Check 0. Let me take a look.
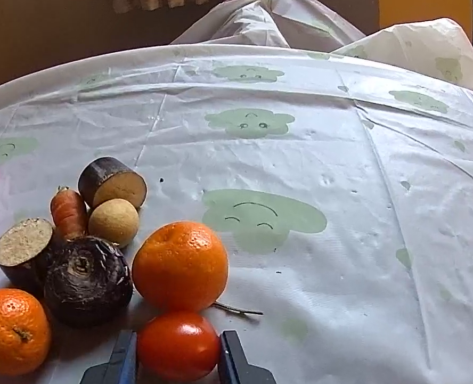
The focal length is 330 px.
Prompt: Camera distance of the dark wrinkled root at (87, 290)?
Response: About 0.120 m

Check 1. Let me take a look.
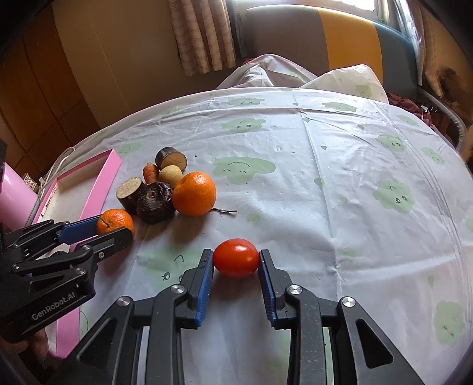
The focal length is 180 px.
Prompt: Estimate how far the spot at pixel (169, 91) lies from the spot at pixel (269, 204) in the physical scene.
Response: About 1.305 m

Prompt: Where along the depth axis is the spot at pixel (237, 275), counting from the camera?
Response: About 0.112 m

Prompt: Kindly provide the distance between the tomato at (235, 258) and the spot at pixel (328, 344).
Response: About 0.097 m

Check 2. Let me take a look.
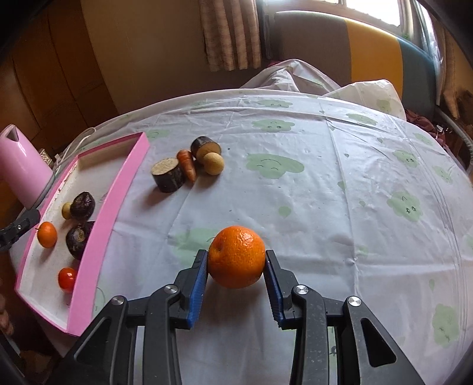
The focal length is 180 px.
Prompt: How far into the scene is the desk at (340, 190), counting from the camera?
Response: About 0.171 m

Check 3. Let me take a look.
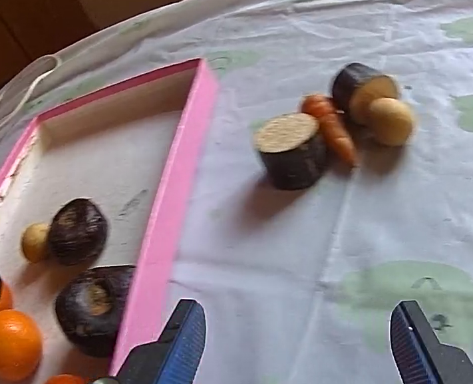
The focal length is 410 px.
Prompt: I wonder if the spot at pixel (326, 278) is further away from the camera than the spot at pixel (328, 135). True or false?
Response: False

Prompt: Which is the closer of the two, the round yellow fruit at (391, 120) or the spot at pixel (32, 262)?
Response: The round yellow fruit at (391, 120)

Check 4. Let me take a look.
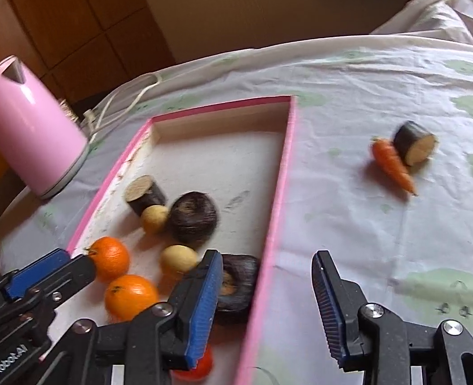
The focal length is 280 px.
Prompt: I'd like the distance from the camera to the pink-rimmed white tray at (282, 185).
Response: About 0.192 m

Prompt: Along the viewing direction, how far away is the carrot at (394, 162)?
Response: About 0.185 m

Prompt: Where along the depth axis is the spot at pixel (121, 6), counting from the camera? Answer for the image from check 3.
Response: About 1.563 m

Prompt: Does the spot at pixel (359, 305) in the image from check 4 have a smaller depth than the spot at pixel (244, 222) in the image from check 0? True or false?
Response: True

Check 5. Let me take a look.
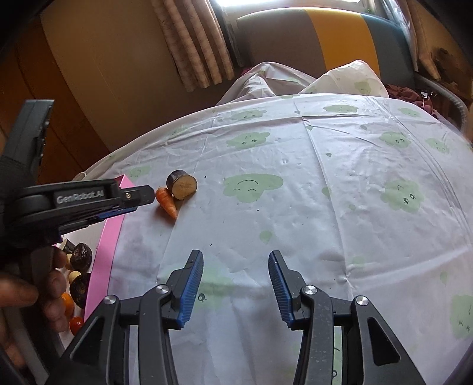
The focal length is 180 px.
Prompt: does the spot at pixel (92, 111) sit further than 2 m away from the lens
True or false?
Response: False

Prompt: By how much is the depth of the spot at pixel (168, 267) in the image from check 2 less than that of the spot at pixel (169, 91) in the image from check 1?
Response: 0.904 m

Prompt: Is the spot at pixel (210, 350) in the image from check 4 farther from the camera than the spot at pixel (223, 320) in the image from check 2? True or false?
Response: True

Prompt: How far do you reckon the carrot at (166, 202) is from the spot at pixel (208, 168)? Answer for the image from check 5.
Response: About 0.077 m

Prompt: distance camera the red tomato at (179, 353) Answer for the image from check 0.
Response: About 0.102 m

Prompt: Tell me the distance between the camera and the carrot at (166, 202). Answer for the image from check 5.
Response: About 0.208 m

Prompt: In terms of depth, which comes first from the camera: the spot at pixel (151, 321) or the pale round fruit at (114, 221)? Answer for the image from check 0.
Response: The spot at pixel (151, 321)

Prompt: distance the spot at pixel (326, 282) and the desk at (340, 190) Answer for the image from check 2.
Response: About 0.102 m

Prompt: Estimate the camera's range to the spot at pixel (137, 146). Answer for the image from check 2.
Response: About 0.232 m

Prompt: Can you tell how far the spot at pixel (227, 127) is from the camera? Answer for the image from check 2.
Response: About 0.275 m

